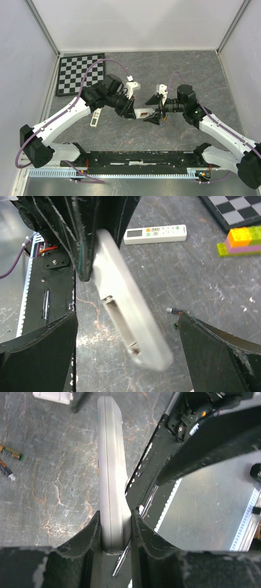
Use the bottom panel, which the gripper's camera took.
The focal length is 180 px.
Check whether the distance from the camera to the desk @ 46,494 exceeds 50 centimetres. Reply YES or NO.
NO
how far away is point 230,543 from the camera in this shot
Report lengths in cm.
About 61.1 centimetres
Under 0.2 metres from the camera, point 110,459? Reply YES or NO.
YES
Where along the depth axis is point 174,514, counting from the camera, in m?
About 0.456 metres
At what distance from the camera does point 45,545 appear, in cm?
About 30.2 centimetres
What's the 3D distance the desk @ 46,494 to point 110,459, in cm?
About 21.6 centimetres
